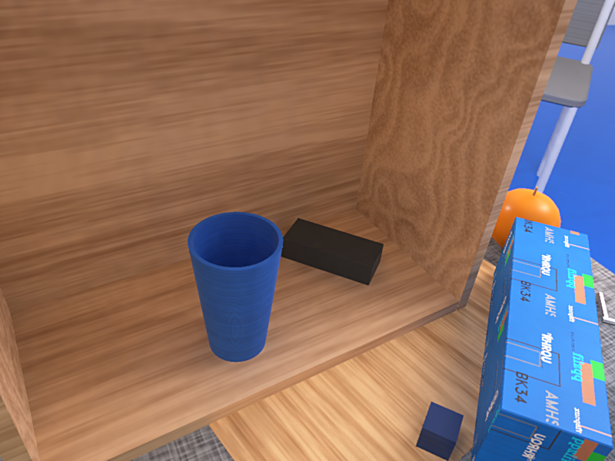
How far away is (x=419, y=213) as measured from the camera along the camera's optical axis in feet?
1.62

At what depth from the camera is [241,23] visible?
39.4 centimetres

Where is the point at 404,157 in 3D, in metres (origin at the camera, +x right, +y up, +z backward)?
(0.094, 0.071, -0.491)

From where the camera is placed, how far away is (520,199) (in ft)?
1.75

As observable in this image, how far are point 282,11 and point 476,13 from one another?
0.488ft

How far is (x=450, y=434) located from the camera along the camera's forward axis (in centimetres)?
35.4

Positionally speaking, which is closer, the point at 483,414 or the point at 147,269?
the point at 483,414

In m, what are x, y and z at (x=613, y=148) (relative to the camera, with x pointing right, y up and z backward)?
(1.396, 0.373, -2.324)

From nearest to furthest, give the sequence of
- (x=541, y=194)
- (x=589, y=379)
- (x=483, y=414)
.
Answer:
1. (x=589, y=379)
2. (x=483, y=414)
3. (x=541, y=194)

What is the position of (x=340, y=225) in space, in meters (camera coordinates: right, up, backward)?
(0.036, 0.005, -0.561)

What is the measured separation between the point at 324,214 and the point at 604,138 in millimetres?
2337

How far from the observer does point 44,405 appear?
1.190ft

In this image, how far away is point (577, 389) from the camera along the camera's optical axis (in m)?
0.33

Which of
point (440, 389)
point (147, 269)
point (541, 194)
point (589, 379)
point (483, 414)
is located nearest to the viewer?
point (589, 379)

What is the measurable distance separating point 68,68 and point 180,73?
0.259ft

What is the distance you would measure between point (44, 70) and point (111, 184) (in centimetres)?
10.1

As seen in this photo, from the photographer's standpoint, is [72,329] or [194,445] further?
[72,329]

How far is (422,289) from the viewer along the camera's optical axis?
48.8 cm

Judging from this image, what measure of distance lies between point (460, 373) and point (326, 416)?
12.3 cm

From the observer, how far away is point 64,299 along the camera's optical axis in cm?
44.5

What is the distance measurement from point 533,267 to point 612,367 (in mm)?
117

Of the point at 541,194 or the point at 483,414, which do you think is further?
the point at 541,194

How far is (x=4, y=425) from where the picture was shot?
0.27 m
